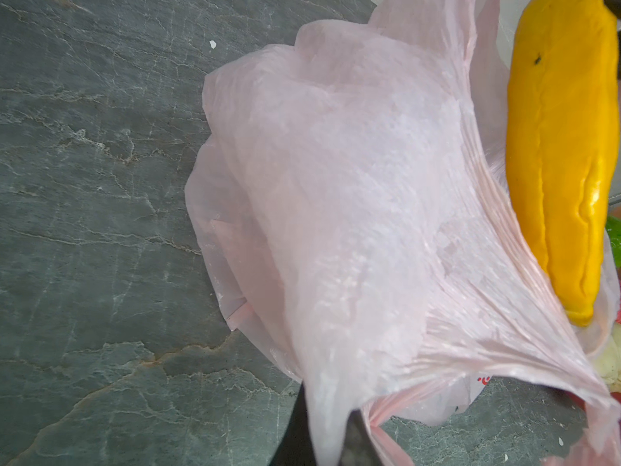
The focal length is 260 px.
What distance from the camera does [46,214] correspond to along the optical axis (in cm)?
16.6

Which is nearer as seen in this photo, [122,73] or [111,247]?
[111,247]

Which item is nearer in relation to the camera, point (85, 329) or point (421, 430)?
point (85, 329)

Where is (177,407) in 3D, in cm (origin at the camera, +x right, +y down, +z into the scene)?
(-7.6, 9.4, 16.0)

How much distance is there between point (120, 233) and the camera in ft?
0.583

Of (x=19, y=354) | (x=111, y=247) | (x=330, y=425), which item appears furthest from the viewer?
(x=111, y=247)

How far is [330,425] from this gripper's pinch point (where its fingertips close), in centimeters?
2.7

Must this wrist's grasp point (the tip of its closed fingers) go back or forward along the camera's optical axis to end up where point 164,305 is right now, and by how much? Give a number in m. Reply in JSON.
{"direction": "forward", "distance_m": 0.078}

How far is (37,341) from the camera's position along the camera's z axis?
0.147 metres

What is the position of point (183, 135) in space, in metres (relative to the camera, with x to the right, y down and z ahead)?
(-0.103, -0.075, 0.218)

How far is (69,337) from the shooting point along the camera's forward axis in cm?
15.2

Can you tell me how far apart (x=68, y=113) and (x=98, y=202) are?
67 mm

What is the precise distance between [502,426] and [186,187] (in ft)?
1.159

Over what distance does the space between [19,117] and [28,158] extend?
0.030 meters

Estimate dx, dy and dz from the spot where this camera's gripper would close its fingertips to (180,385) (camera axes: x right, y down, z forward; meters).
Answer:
(-0.082, 0.037, 0.068)

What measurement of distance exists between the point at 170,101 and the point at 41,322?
0.168 meters

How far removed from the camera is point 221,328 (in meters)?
0.182

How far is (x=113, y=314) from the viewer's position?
16.3 centimetres

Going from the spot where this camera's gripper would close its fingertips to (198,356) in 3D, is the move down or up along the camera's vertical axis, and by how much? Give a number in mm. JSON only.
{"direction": "down", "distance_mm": 25}

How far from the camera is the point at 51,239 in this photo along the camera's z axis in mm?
163

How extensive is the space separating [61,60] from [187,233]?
0.153 metres

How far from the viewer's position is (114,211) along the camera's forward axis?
0.592 feet

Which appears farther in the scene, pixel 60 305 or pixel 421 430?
pixel 421 430

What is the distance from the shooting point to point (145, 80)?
221mm

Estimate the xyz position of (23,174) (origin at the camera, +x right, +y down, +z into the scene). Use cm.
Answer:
(-17.3, -3.3, 16.8)

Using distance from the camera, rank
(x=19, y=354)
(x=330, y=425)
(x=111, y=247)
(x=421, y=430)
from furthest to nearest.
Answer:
(x=421, y=430), (x=111, y=247), (x=19, y=354), (x=330, y=425)

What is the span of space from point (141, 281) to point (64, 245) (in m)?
0.045
